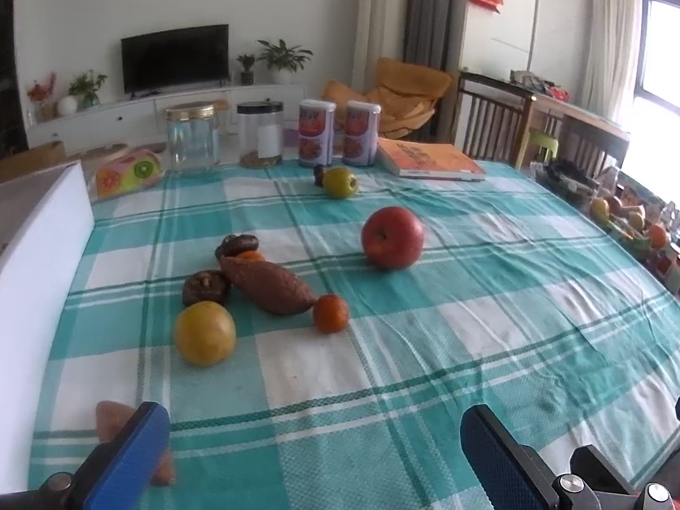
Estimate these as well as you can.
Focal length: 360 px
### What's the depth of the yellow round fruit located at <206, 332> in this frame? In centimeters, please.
24.9 centimeters

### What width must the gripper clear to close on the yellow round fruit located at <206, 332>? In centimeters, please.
4.8 centimeters

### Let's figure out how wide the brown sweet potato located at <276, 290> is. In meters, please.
0.039 meters

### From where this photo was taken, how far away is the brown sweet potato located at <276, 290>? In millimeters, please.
302 millimeters

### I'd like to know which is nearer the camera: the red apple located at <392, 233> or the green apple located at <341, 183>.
the red apple

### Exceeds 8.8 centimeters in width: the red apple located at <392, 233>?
no

